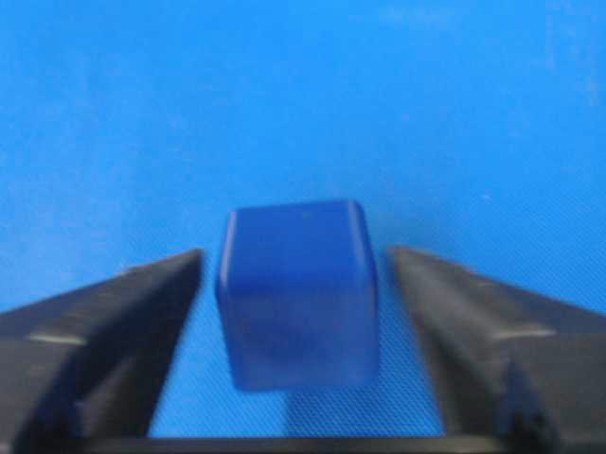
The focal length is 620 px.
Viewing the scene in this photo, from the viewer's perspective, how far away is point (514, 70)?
9.04 inches

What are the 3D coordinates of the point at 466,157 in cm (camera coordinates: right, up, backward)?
(5.9, 2.8, -21.8)

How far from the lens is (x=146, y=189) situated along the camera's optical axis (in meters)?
0.219

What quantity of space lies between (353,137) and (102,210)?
9.3cm

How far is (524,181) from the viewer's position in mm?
213

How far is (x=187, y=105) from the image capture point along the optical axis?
0.758ft

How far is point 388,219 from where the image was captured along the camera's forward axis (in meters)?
0.211

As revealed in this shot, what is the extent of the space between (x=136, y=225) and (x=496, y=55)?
0.483 ft

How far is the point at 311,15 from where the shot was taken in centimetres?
24.3

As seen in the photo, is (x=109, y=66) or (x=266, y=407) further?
(x=109, y=66)

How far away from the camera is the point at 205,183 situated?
0.719 ft

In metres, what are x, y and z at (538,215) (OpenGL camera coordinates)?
(0.081, 0.007, -0.209)

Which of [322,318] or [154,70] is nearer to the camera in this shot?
[322,318]

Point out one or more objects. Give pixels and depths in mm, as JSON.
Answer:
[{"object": "blue block", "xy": [295, 304], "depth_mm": 137}]

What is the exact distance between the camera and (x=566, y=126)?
220 millimetres

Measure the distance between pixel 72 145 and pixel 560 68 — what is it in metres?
0.183

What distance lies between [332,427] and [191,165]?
0.338 feet

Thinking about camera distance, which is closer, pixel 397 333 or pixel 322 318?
pixel 322 318
